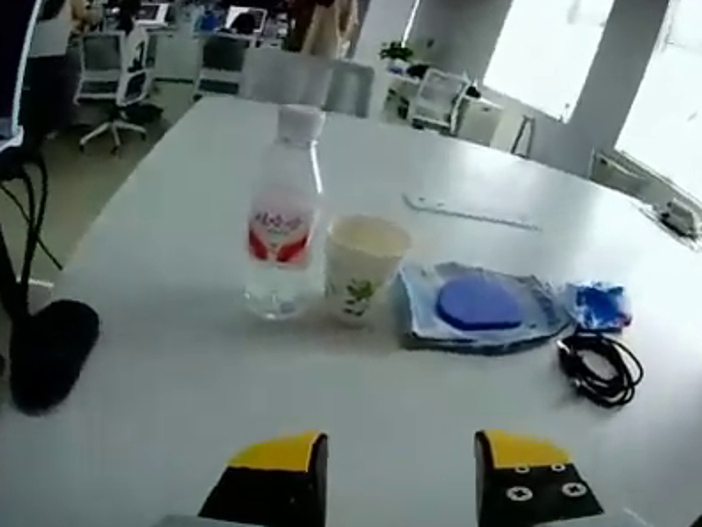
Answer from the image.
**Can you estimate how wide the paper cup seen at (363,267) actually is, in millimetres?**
~57 millimetres

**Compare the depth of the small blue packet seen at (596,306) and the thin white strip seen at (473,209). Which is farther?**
the thin white strip

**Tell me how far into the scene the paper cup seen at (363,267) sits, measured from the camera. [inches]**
~11.5 inches

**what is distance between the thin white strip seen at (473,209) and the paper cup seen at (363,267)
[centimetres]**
~42.6 centimetres

